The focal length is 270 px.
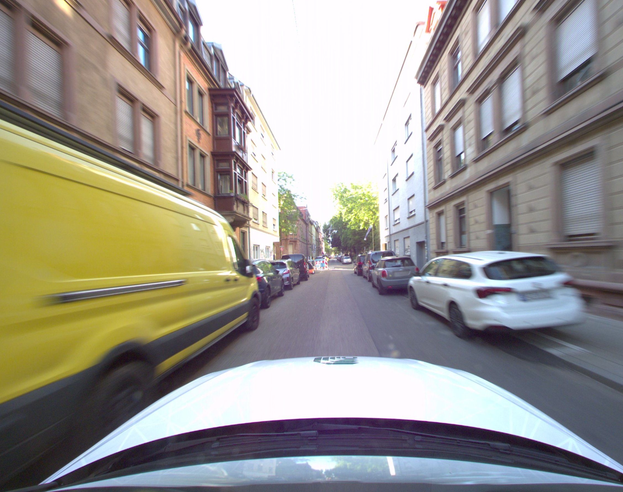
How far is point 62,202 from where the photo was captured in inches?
78.7

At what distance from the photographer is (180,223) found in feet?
11.3

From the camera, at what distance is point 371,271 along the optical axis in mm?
12682

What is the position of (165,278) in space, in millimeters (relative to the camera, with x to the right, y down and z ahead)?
(-1520, 346, 2934)

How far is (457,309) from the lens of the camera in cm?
466

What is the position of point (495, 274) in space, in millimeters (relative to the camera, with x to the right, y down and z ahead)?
(2990, 453, 4096)

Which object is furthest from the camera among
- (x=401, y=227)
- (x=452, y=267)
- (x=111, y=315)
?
(x=401, y=227)

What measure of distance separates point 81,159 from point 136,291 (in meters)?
1.12

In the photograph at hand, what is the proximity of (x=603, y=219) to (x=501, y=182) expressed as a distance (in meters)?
3.63

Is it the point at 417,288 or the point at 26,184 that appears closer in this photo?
the point at 26,184

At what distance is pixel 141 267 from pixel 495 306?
4714 mm

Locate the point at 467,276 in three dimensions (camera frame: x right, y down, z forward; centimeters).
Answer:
(276, 54, 449)

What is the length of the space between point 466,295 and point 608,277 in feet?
11.2

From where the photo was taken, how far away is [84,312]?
2.03m

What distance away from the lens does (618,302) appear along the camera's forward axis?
15.5 feet

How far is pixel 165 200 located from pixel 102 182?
2.72 ft

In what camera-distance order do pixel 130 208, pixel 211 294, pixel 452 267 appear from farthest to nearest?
pixel 452 267 → pixel 211 294 → pixel 130 208

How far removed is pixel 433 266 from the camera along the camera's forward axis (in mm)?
6168

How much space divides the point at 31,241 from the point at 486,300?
510cm

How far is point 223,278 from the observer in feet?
14.4

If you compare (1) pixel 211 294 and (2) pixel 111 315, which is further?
(1) pixel 211 294

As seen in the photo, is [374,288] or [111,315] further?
[374,288]

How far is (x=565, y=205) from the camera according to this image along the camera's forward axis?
20.2ft
